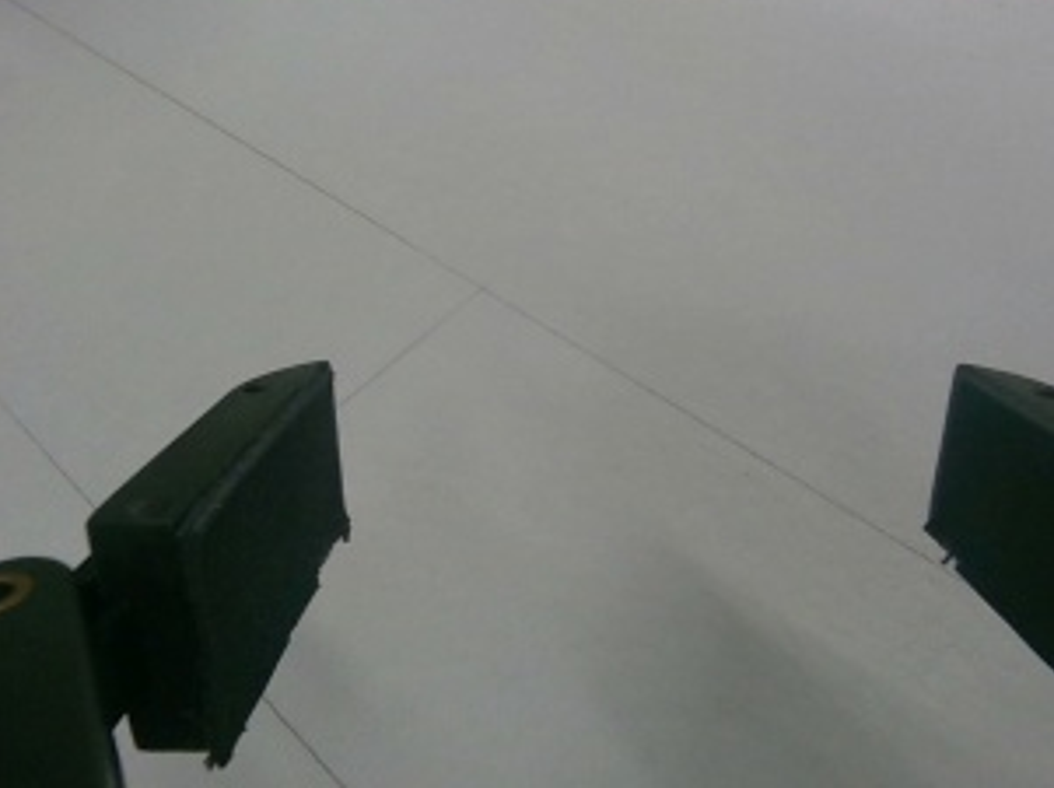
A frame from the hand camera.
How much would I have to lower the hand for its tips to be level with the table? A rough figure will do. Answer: 4 centimetres
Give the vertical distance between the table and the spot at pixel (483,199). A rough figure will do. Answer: 0 centimetres
